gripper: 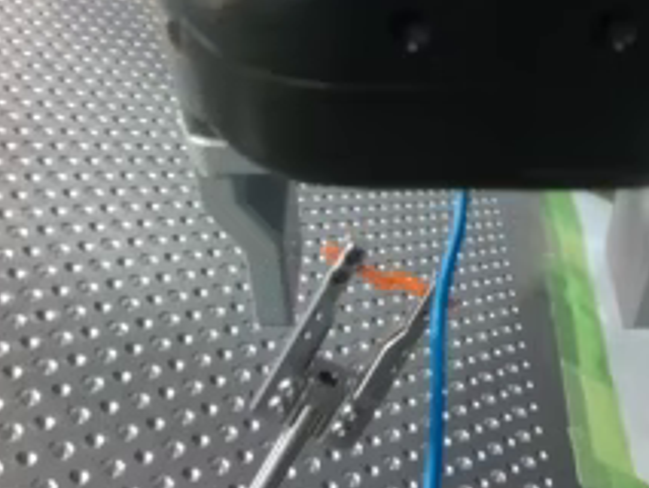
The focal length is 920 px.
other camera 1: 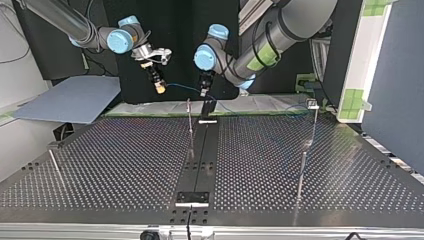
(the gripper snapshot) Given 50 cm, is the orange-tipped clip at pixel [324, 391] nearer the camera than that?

yes

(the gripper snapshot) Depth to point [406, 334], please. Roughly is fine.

25 cm

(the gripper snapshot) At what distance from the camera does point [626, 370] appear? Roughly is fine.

62 cm

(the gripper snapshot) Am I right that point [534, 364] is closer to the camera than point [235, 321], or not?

no

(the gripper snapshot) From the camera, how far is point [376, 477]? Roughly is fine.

42 cm

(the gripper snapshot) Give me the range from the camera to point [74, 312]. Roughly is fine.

43 cm

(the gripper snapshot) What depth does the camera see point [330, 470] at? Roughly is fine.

41 cm

